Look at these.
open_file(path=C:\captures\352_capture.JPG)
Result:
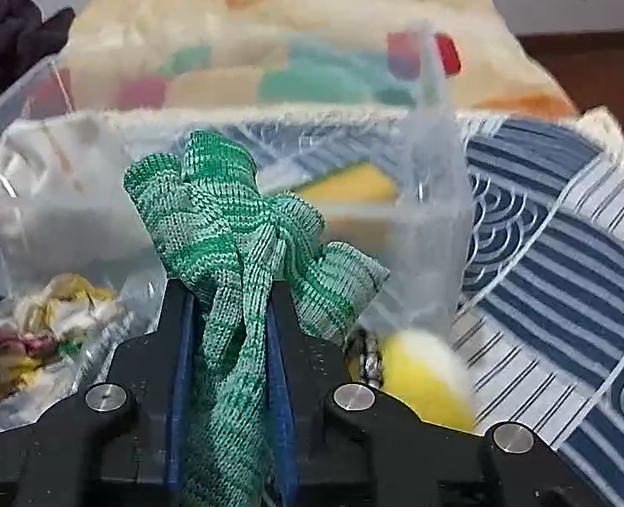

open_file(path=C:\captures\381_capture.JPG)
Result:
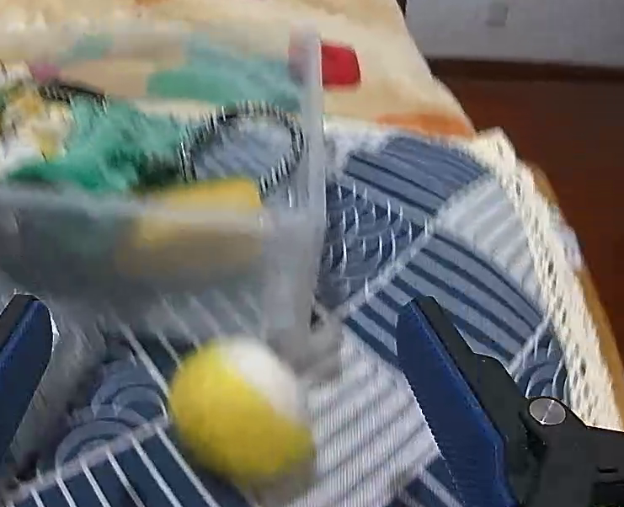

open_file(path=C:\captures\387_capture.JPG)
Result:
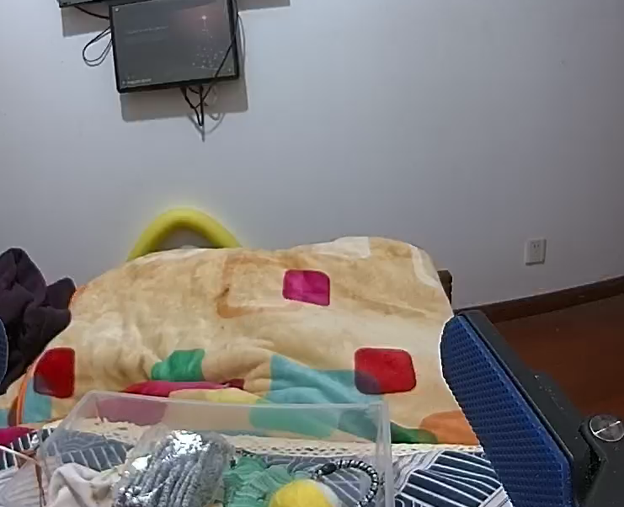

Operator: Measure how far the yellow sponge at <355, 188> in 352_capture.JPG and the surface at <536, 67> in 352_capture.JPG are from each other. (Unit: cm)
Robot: 41.9
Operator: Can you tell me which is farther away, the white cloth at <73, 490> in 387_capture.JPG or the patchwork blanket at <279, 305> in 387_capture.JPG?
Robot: patchwork blanket
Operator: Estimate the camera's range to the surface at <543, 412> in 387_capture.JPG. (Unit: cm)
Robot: 9.5
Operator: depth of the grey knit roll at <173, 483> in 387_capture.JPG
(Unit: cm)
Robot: 30.6
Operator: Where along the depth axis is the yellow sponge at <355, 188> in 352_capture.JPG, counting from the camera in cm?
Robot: 22.0
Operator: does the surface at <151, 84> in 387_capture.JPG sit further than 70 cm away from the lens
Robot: Yes.
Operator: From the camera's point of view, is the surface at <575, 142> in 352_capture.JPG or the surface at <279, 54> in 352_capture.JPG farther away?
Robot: surface at <279, 54> in 352_capture.JPG
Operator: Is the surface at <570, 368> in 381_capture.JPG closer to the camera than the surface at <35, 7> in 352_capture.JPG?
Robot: Yes.
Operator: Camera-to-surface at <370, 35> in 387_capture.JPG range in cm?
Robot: 156.1
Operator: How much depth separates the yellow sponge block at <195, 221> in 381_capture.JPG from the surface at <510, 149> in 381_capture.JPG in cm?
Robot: 19.1
